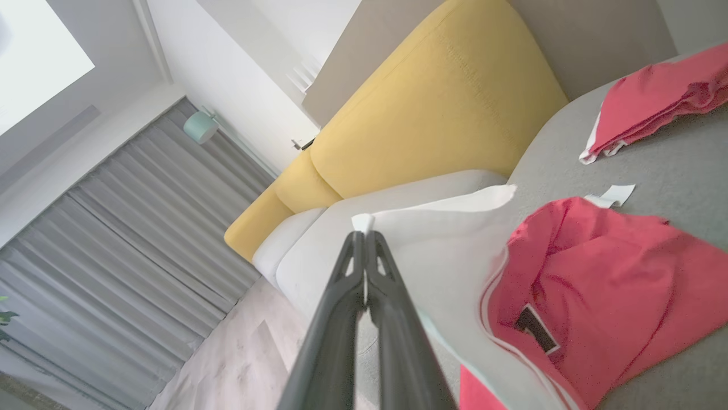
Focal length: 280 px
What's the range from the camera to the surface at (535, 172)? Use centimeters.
I'd say 46.0 centimeters.
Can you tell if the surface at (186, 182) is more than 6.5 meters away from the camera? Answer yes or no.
No.
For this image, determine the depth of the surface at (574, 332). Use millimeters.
It's about 220 millimeters away.
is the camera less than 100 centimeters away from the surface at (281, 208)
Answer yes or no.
No.
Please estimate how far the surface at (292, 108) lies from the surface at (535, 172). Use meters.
Around 1.675 meters.
